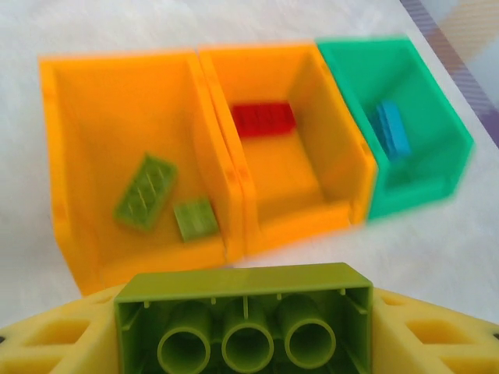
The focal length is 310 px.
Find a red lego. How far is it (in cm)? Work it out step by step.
Position in the image: (263, 120)
Opposite edges: (261, 103), (264, 136)
Apparent size = √((264 - 261)² + (136 - 103)²) = 33 px
Real size ≈ 3.4 cm
Depth = focal length × real size / apparent size = 310 × 3.4 / 33 = 31.9 cm
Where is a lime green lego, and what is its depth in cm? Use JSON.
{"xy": [243, 316], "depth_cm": 7.7}
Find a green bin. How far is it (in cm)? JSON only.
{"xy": [444, 153], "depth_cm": 31.6}
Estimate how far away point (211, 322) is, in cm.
8.1
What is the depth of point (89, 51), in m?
0.329
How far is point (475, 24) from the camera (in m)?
0.477
